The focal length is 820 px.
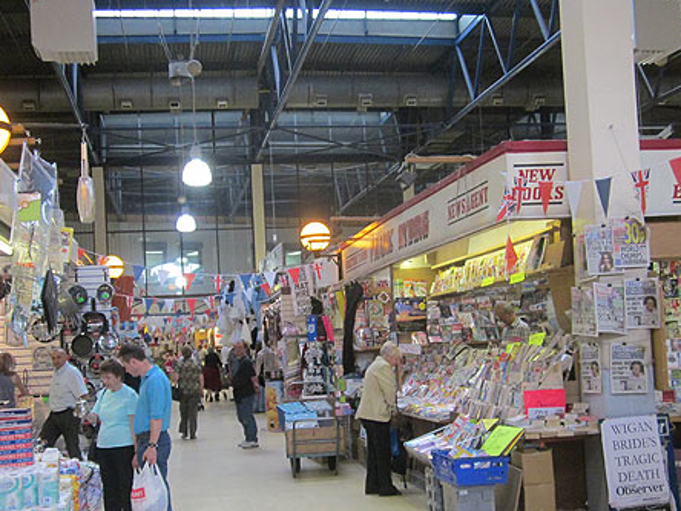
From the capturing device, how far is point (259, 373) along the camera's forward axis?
19177 millimetres

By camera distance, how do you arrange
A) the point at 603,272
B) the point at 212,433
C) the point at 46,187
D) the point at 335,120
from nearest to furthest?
the point at 603,272 < the point at 46,187 < the point at 212,433 < the point at 335,120

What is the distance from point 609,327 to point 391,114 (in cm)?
1500

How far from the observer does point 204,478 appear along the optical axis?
9577mm

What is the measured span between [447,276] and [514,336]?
2.17 meters

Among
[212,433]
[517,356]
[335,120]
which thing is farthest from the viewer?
[335,120]

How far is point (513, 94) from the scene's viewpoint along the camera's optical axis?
1554cm

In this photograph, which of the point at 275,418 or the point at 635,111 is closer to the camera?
the point at 635,111

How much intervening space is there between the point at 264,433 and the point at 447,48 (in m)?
7.71

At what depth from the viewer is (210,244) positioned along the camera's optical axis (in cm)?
2354

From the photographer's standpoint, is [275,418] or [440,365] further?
[275,418]

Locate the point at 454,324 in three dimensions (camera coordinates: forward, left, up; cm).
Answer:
(908, -127, -77)

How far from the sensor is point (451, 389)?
8460 millimetres

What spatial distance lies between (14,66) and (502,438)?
12.4 metres

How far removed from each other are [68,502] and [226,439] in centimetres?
809

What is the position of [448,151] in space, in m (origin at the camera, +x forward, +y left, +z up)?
(21.30, -2.77, 2.65)

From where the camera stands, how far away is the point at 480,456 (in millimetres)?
5390

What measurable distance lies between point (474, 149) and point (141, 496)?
15.5m

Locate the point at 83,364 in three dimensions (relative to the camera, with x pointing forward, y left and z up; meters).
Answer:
(10.87, 3.41, -1.45)

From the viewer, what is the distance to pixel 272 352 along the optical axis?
16788 mm

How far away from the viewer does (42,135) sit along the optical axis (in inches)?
710

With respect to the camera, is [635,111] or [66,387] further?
[66,387]

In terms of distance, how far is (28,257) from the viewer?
296 inches
